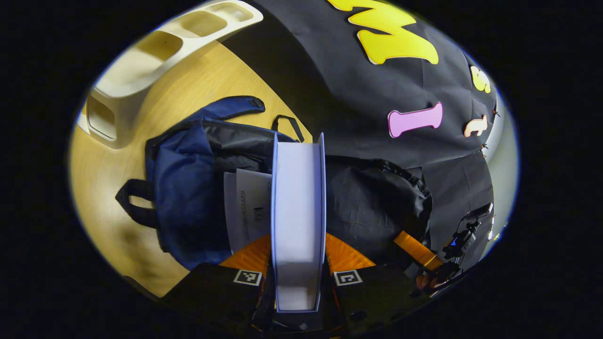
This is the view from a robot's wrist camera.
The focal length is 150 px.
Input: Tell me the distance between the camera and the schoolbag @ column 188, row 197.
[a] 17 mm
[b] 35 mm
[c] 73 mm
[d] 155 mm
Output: [d]
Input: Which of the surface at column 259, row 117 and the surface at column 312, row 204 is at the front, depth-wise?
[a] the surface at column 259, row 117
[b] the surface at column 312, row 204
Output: [b]
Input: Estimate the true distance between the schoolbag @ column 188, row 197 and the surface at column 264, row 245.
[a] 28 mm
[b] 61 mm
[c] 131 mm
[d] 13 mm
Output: [c]
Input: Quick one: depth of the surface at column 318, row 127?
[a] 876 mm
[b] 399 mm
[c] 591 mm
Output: [c]
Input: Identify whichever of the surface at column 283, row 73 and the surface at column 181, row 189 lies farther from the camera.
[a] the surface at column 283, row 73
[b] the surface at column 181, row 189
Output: [a]
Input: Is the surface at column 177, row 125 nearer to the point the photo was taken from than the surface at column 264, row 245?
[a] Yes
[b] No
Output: [b]
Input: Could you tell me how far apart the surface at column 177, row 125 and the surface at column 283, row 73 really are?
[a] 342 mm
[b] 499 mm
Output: [a]
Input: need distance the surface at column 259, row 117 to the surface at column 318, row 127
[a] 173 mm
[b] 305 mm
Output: [b]
